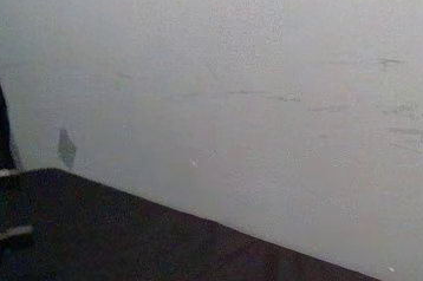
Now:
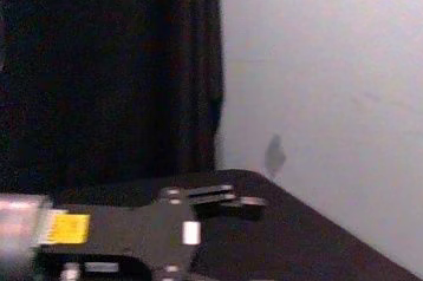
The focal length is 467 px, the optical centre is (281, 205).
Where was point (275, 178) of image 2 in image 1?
[72, 169]
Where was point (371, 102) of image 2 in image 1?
[127, 81]
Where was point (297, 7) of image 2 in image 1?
[47, 7]
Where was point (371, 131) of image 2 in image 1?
[134, 106]
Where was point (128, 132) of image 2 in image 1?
out of view
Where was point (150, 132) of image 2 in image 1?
out of view
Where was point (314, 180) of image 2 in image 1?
[104, 160]
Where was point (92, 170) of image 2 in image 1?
out of view
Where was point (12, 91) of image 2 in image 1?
out of view
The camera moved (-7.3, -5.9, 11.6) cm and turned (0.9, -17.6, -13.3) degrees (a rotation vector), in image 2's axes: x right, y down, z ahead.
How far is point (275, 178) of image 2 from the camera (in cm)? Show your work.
Same point in image 1: (72, 169)
Lens distortion: small
With the camera's turn undone = (72, 169) rotated by (-0.9, 17.6, 13.3) degrees = (238, 151)
Parallax in x = 238 - 275 = -37 px
Pixels from centre = 238 - 281 = -43 px
Depth = (focal length · move right - pixels from centre · move ahead) / parallax = (467 · (-7.3) - (-43) · 11.6) / (-37) = (-3409.1 - (-498.8)) / (-37) = -2910.3 / (-37) = 78.7 cm
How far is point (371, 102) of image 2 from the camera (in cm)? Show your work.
Same point in image 1: (127, 81)
Lens distortion: small
With the camera's turn undone = (127, 81) rotated by (-0.9, 17.6, 13.3) degrees = (305, 79)
Parallax in x = 305 - 371 = -66 px
Pixels from centre = 305 - 281 = 24 px
Depth = (focal length · move right - pixels from centre · move ahead) / parallax = (467 · (-7.3) - 24 · 11.6) / (-66) = (-3409.1 - 278.4) / (-66) = -3687.5 / (-66) = 55.9 cm
